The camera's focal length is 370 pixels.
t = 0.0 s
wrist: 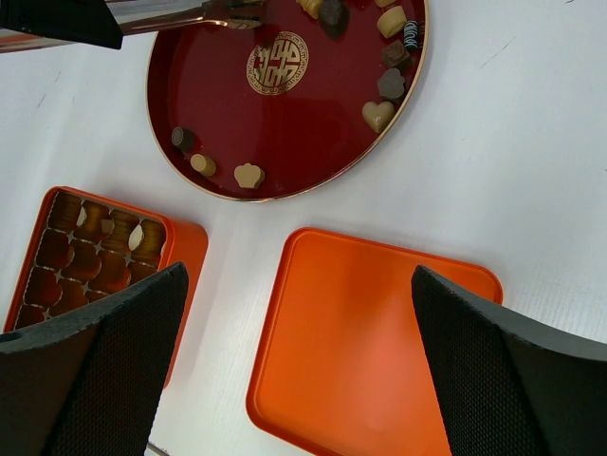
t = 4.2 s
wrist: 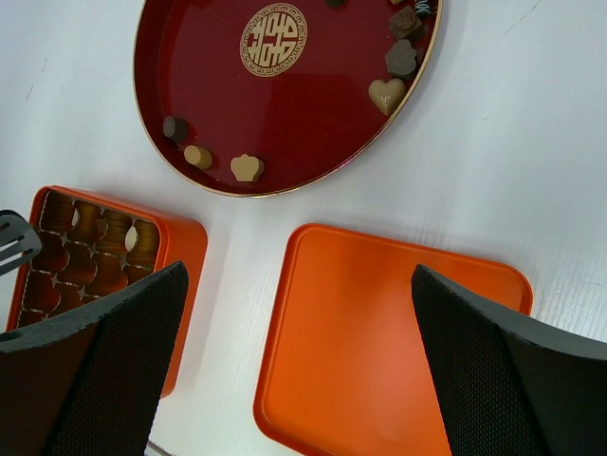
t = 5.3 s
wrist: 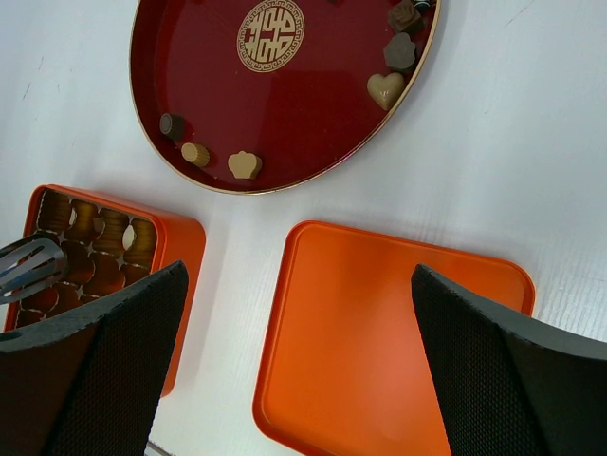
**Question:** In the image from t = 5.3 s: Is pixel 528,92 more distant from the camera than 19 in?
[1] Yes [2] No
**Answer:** [2] No

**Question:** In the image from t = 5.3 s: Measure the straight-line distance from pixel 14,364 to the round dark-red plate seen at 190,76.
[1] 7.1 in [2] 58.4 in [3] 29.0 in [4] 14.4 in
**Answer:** [4] 14.4 in

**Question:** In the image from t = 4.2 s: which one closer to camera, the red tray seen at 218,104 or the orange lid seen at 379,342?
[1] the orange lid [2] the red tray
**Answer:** [1] the orange lid

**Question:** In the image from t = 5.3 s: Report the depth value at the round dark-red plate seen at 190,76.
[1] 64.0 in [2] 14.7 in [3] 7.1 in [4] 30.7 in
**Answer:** [2] 14.7 in

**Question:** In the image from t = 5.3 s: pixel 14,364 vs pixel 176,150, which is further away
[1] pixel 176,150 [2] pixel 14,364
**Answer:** [1] pixel 176,150

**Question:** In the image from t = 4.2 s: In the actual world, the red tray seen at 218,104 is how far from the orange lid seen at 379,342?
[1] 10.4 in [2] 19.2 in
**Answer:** [1] 10.4 in

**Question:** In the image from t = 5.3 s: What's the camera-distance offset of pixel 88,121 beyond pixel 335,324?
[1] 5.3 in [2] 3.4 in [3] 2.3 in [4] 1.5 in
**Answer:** [1] 5.3 in

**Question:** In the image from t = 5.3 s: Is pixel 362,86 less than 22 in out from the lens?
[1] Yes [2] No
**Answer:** [1] Yes

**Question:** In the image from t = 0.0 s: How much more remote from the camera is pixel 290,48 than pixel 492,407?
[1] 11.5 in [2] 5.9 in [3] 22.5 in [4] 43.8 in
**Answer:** [1] 11.5 in

